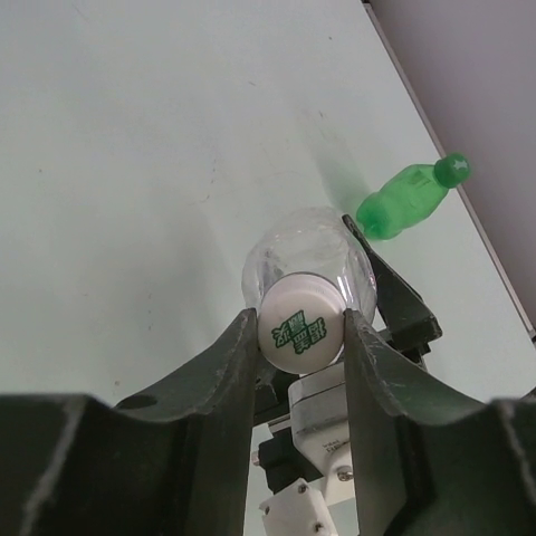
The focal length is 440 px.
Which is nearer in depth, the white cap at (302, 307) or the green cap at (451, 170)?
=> The white cap
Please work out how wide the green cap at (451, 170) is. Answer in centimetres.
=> Around 3.5 cm
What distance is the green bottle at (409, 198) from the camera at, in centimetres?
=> Around 47.7 cm
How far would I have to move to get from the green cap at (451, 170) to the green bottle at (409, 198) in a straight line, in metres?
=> Around 0.061 m
